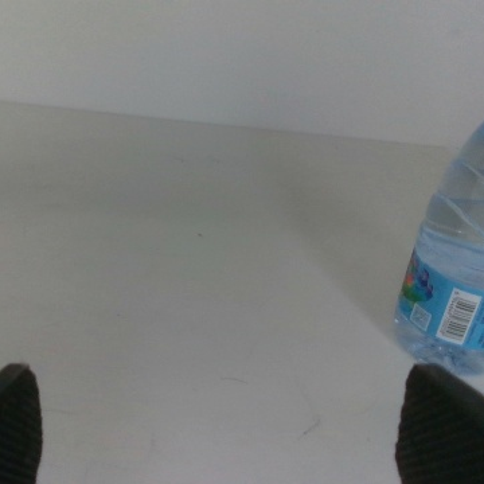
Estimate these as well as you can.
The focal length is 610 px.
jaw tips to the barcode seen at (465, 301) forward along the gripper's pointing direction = 18.4 cm
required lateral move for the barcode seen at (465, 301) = Right
